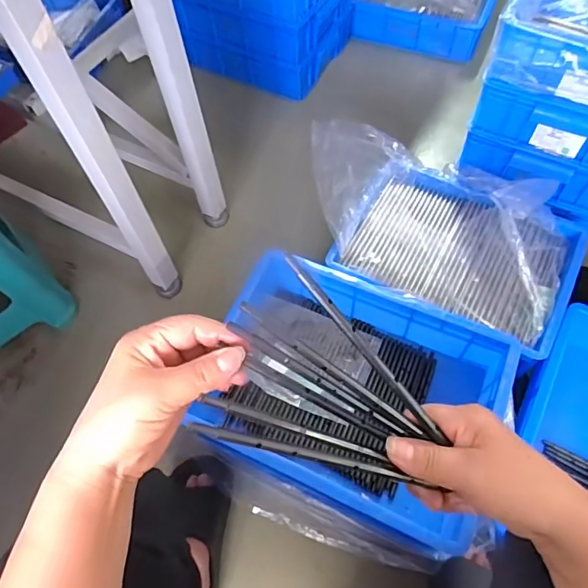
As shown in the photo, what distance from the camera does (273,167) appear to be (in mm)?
1173

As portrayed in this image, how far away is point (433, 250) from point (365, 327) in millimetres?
250

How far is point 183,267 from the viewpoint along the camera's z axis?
104.9cm

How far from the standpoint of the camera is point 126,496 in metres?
0.314

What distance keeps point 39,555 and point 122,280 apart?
80.2cm

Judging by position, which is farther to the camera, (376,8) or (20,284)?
(376,8)

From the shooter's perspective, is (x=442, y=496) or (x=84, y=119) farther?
(x=84, y=119)

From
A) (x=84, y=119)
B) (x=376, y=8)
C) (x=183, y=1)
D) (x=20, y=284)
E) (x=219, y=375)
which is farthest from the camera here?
(x=376, y=8)

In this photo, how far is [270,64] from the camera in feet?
4.033

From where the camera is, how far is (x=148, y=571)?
1.272 ft

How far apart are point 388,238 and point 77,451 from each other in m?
0.764

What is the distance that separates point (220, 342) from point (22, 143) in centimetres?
117.5

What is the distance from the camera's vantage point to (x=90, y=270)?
102.7 centimetres

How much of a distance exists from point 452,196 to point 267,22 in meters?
0.597

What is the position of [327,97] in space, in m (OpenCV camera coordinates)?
(0.092, -0.531, 1.311)

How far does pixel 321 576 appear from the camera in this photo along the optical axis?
0.762m

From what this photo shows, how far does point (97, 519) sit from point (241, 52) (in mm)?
1216

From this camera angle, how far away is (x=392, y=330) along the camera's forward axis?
0.802 metres

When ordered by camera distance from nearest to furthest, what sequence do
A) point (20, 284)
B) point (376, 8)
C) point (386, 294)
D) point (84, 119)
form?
point (84, 119)
point (386, 294)
point (20, 284)
point (376, 8)

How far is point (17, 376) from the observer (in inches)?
38.54

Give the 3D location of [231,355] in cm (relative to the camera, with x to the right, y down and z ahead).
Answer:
(-4.0, 4.0, 31.5)

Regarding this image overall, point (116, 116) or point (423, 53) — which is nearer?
point (116, 116)

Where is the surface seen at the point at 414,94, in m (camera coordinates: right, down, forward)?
(0.333, -0.549, 1.334)
